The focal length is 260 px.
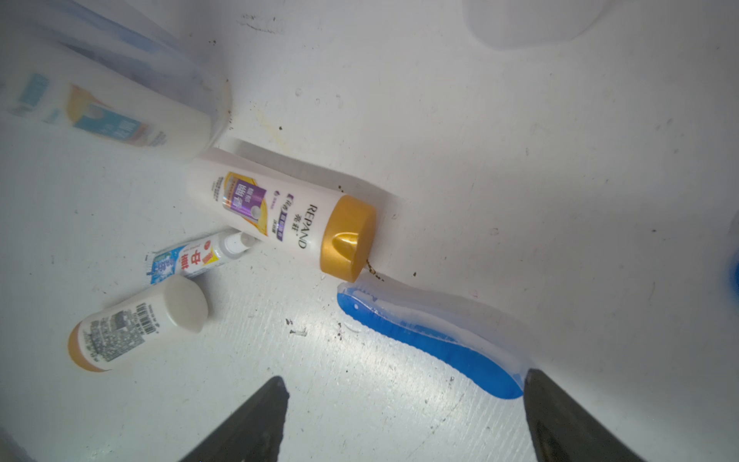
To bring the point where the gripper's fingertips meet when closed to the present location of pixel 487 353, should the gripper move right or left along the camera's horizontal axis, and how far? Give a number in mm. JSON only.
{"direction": "right", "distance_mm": 47}

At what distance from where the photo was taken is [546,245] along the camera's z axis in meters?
0.127

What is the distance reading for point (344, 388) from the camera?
156 millimetres

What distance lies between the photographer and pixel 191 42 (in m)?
0.190

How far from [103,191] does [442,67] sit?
283 millimetres

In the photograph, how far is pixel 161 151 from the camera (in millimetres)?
164

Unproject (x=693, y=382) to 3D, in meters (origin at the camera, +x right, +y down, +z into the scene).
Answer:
(0.132, 0.057, 0.111)

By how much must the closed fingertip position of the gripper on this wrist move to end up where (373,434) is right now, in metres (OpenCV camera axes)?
(-0.011, 0.055, 0.056)

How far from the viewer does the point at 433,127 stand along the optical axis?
14.2 cm

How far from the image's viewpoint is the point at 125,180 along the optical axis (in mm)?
209

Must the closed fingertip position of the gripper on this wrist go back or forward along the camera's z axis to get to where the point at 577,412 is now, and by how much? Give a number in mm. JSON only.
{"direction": "back", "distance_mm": 22}

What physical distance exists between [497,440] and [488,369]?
1.62 inches

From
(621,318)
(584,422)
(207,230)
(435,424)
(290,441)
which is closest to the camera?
(584,422)

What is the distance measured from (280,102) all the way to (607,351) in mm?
223

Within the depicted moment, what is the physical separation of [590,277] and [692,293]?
0.039 meters

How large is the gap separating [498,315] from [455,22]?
14.7 centimetres

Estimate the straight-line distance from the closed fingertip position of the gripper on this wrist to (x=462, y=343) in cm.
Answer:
4.9

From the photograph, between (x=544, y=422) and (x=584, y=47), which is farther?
(x=584, y=47)

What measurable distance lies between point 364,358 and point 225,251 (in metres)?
0.108

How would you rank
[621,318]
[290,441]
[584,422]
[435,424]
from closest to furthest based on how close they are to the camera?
[584,422], [621,318], [435,424], [290,441]

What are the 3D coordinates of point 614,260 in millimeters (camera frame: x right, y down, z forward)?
(103, 8, 119)

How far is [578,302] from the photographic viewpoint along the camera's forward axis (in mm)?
123

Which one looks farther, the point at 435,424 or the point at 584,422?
the point at 435,424

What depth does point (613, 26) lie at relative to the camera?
0.393 feet

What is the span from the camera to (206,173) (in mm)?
157

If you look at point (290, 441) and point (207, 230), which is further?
point (207, 230)

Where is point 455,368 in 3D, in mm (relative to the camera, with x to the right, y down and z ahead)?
(35, 64, 140)
